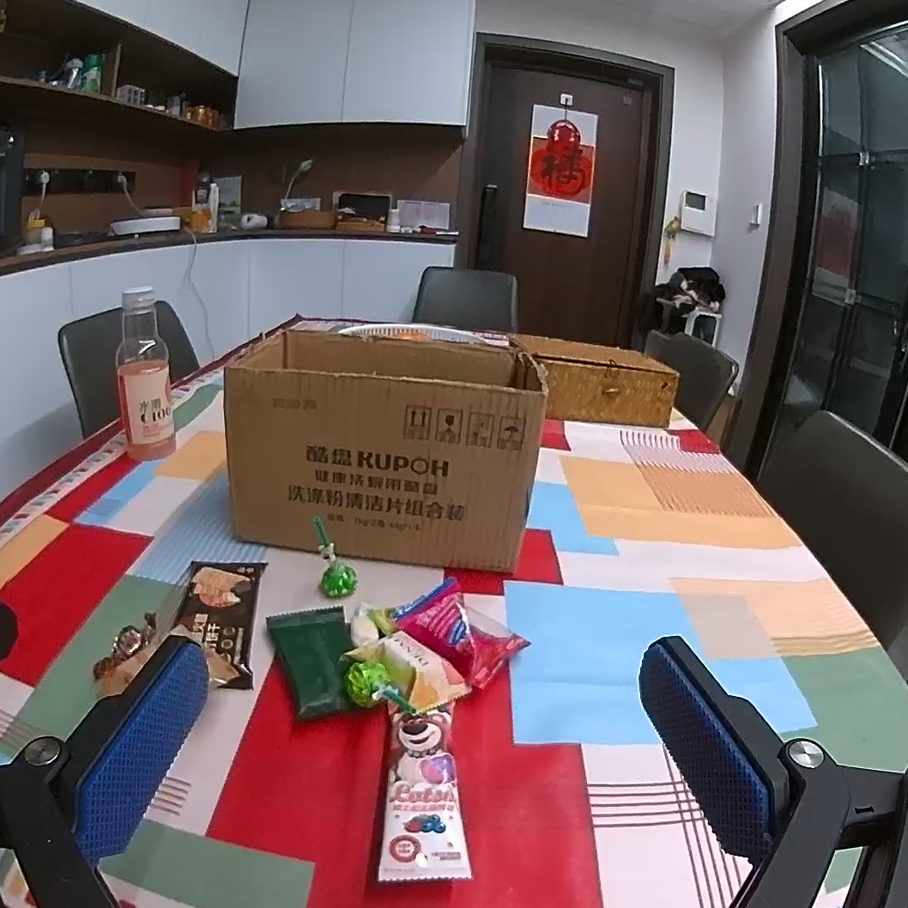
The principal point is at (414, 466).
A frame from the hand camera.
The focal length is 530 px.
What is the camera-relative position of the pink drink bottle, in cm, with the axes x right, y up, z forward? (-30.8, 11.2, 51.9)
